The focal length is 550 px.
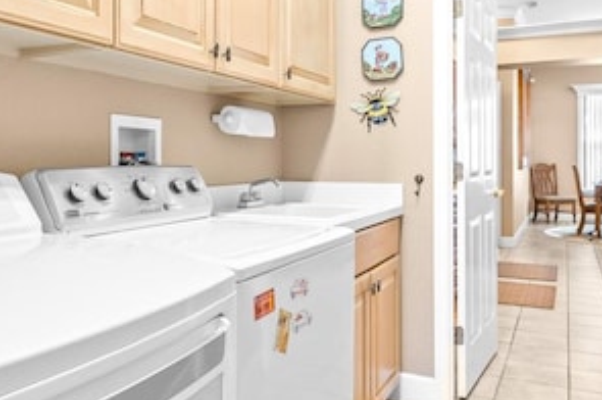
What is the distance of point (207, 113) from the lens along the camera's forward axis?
2.25m

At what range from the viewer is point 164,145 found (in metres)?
2.02

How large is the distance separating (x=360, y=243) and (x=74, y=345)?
4.82 ft

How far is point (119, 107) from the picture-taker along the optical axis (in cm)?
182

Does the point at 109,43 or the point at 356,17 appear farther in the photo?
the point at 356,17

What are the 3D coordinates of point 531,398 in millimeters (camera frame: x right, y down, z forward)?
(1075, 915, 2650)

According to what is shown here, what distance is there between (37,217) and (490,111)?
8.46 ft

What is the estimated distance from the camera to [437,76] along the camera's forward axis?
2.43 meters

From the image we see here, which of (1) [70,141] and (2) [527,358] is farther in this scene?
(2) [527,358]

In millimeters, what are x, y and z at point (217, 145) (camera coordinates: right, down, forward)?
(-356, -238, 2329)

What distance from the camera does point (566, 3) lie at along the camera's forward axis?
563cm

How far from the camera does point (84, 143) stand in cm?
170

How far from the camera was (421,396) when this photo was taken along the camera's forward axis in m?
2.56

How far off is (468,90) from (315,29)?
81cm

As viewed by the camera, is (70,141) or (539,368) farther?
(539,368)

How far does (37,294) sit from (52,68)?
100cm

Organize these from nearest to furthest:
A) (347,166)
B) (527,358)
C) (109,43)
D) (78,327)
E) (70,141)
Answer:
(78,327) < (109,43) < (70,141) < (347,166) < (527,358)

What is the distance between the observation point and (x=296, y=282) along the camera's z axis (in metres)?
1.31

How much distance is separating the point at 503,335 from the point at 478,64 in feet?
5.77

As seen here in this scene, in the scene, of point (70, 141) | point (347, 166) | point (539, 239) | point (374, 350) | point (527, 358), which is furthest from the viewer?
point (539, 239)

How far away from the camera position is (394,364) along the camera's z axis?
2.50 meters

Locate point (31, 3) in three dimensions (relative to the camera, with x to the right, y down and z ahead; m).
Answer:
(-0.57, -0.42, 1.14)

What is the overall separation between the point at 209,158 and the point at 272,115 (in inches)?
20.7
